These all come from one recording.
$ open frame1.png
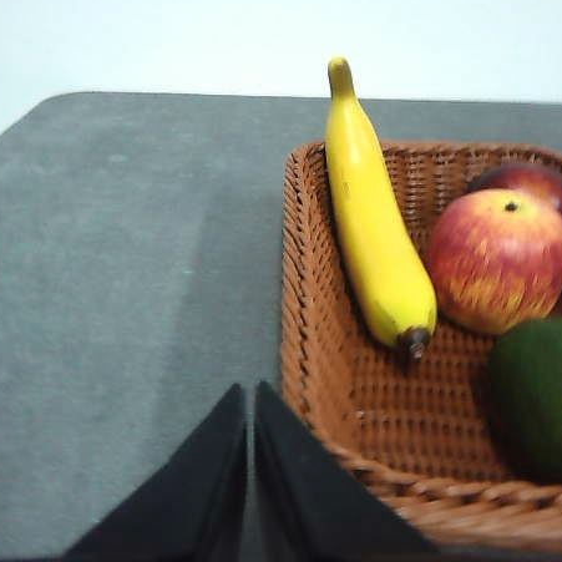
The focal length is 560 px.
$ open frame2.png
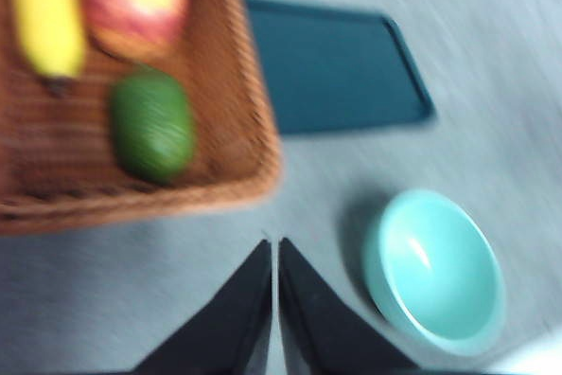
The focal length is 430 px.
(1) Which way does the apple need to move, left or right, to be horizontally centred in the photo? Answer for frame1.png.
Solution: left
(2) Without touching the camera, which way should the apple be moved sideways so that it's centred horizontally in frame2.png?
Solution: right
